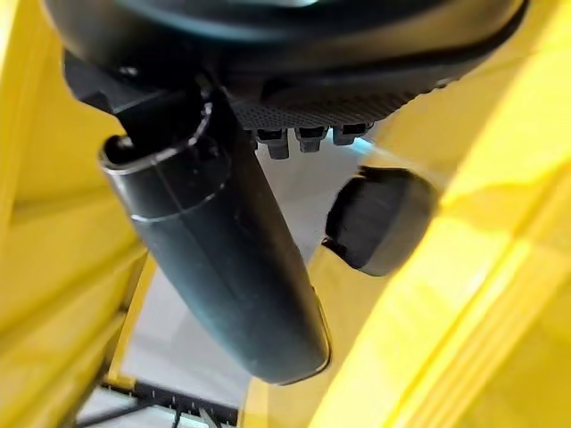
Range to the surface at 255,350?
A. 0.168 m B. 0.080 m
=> B
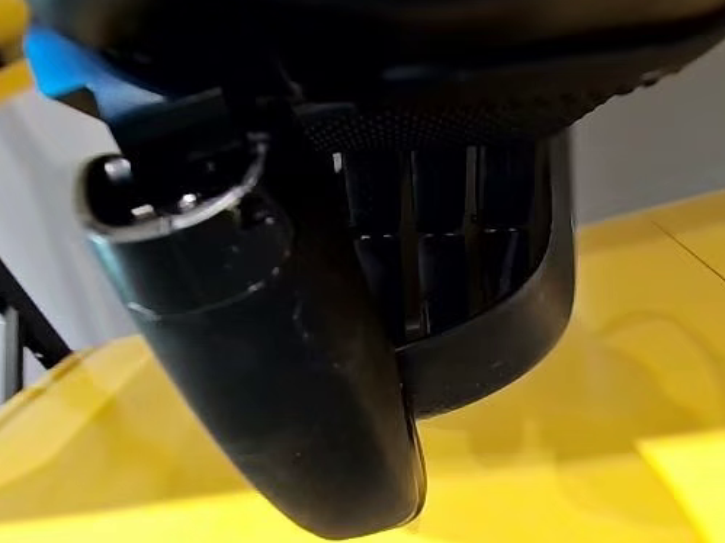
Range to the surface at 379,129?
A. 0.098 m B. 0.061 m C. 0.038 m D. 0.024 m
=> B
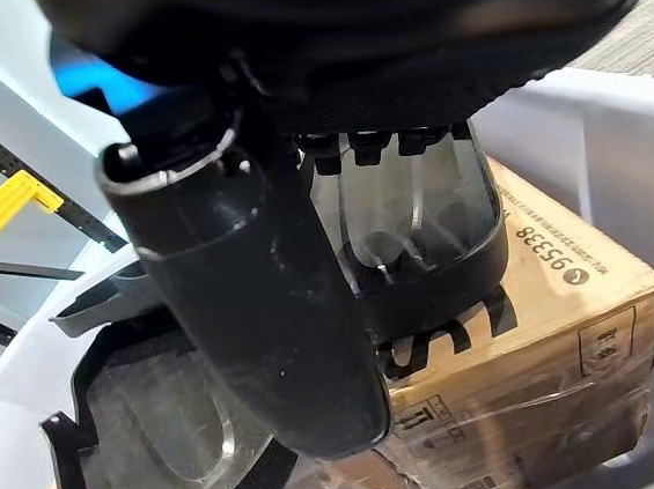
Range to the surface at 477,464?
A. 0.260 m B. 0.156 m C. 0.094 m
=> B
